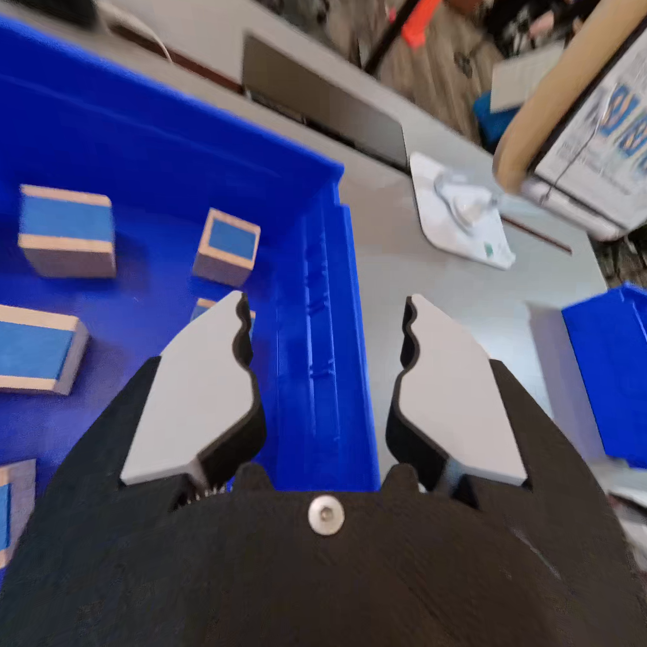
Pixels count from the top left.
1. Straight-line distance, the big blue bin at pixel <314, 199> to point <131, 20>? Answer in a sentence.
Measured point to point, the big blue bin at pixel <314, 199> and point <131, 20> are 9.6 in apart.
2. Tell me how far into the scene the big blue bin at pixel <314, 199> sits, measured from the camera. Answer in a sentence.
The camera is separated from the big blue bin at pixel <314, 199> by 9.1 in.
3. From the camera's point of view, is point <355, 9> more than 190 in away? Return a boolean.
false
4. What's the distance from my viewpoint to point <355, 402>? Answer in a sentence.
Looking through the camera, point <355, 402> is about 6.7 in away.
